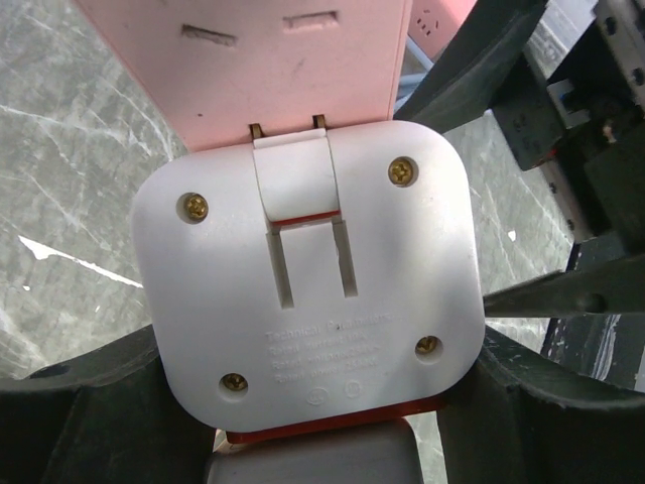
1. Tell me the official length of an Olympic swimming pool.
An Olympic swimming pool is 50 metres long.
2. how far apart point (246, 198) and the plug at pixel (313, 292)
Tell me briefly.
Point (246, 198) and the plug at pixel (313, 292) are 2 cm apart.
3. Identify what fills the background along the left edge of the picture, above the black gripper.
A grey marble-patterned surface
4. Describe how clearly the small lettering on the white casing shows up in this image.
Faint and hard to read
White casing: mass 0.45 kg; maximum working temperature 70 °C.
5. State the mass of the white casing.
The white casing has a mass of 0.45 kg.
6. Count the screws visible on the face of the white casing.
Four
